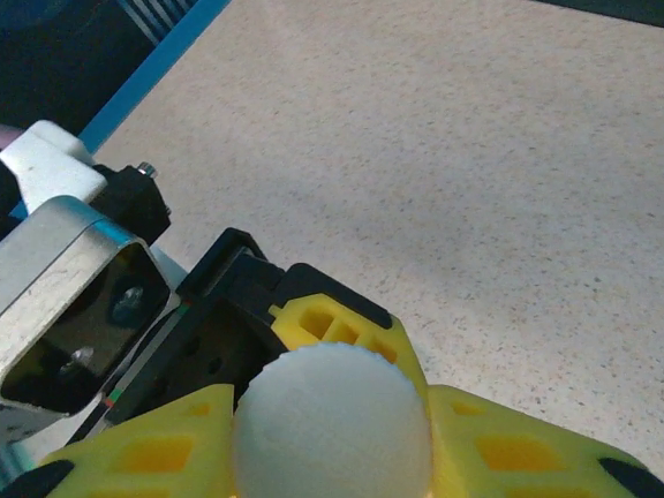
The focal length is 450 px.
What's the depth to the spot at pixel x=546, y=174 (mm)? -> It's roughly 402 millimetres from the lens.
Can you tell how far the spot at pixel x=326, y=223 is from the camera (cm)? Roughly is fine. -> I'd say 45 centimetres.
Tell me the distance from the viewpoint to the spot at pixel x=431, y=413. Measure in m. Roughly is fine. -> Roughly 0.08 metres from the viewpoint.
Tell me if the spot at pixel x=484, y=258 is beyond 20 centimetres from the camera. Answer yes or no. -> yes
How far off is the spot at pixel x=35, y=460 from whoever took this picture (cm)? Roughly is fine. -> The depth is 44 centimetres.
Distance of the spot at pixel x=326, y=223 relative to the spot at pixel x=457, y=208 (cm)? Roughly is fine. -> Straight line: 13 centimetres.
